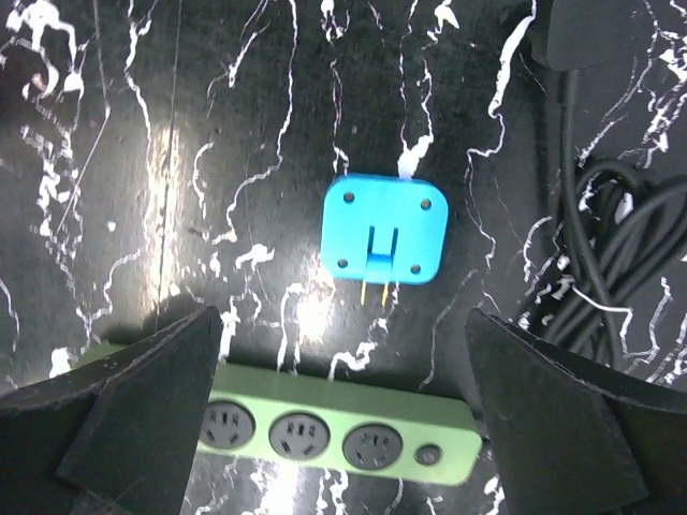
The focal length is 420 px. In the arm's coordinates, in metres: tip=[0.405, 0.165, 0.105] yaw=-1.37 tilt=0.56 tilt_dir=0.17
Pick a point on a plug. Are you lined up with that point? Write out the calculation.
Plug: pixel (575, 34)
Spot straight below the gripper: (341, 254)
Offset right in the picture ~ 0.101 m
Offset up in the picture ~ 0.101 m
Picture right, in the arm's axes = (cos(yaw), sin(yaw)) = (cos(-1.37), sin(-1.37)) = (0.199, -0.980)
Picture up, in the arm's axes = (-sin(yaw), cos(yaw)) = (0.980, 0.199)
Move = offset right * picture right + offset up * picture up = 0.101 * (0.199, -0.980) + 0.101 * (0.980, 0.199) = (0.119, -0.079) m
Target = tip + move = (0.405, 0.165) + (0.119, -0.079) = (0.524, 0.086) m
Length of the move = sqrt(0.119**2 + (-0.079)**2) = 0.143 m
Lined up (within 0.02 m)? 0.143 >= 0.02, so no
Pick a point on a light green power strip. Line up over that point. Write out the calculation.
Light green power strip: pixel (430, 423)
Spot straight below the gripper: (341, 254)
Offset right in the picture ~ 0.052 m
Offset up in the picture ~ -0.105 m
Picture right, in the arm's axes = (cos(yaw), sin(yaw)) = (cos(-1.37), sin(-1.37)) = (0.199, -0.980)
Picture up, in the arm's axes = (-sin(yaw), cos(yaw)) = (0.980, 0.199)
Move = offset right * picture right + offset up * picture up = 0.052 * (0.199, -0.980) + (-0.105) * (0.980, 0.199) = (-0.093, -0.072) m
Target = tip + move = (0.405, 0.165) + (-0.093, -0.072) = (0.312, 0.093) m
Length of the move = sqrt((-0.093)**2 + (-0.072)**2) = 0.118 m
Already lined up (within 0.02 m)? 0.118 >= 0.02, so no
